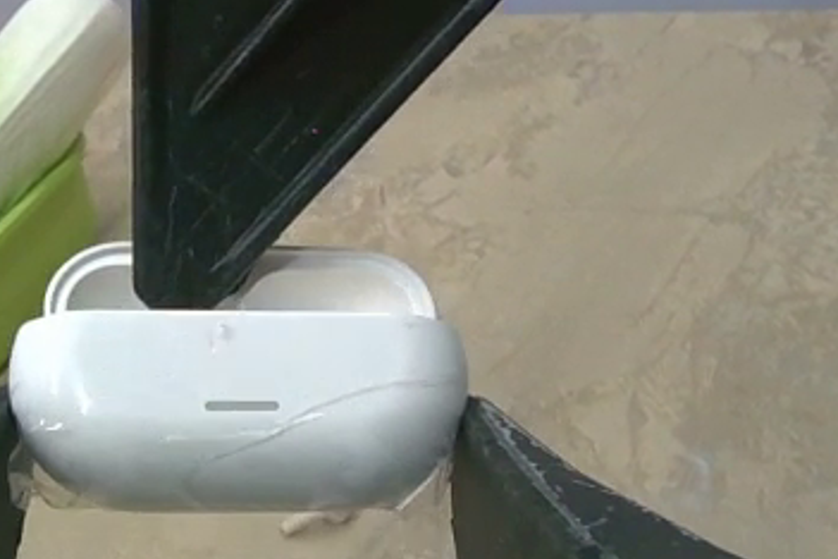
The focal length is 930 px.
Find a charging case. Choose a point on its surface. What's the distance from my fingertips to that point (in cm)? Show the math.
Where the fingertips would meet: pixel (238, 424), depth: about 14.8 cm
Charging case: pixel (313, 392), depth: about 12.6 cm
Ahead = object depth - fingertip depth = 12.6 - 14.8 = -2.2 cm
Right of the fingertips: about 1.1 cm
Down from the fingertips: about -0.8 cm
Distance = sqrt(ahead^2 + right^2 + down^2) = sqrt((-2.2)^2 + 1.1^2 + (-0.8)^2) = 2.6 cm
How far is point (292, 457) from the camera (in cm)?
12.6
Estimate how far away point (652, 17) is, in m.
0.643
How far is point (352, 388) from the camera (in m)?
0.127
